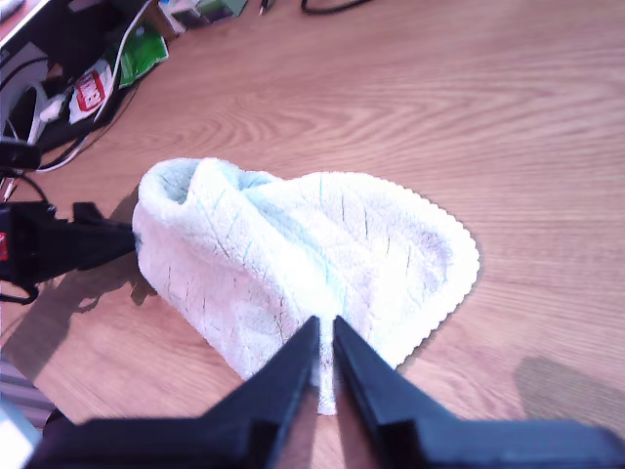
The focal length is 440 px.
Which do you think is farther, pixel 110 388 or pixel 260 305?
pixel 110 388

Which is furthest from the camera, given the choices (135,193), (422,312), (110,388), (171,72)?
(171,72)

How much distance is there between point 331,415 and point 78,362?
0.268 metres

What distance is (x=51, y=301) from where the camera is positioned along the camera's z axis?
1.550 ft

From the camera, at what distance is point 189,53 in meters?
0.589

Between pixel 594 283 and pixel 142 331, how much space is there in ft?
1.014

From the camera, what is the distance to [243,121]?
0.419 meters

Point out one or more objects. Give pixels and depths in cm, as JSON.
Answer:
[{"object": "towel", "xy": [294, 265], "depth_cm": 24.2}]

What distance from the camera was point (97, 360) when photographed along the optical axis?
14.53 inches

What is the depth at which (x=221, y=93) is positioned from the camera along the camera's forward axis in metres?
0.475

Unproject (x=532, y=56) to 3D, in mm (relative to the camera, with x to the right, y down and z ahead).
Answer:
(123, -104, 256)

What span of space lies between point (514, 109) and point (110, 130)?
0.557 meters

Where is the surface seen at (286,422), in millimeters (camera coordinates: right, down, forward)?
(-6, 32, 77)

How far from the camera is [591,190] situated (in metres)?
0.200

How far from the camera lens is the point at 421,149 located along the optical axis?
0.891ft

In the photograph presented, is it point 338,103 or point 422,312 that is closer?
point 422,312

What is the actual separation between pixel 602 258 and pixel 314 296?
0.133 metres

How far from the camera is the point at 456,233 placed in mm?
221
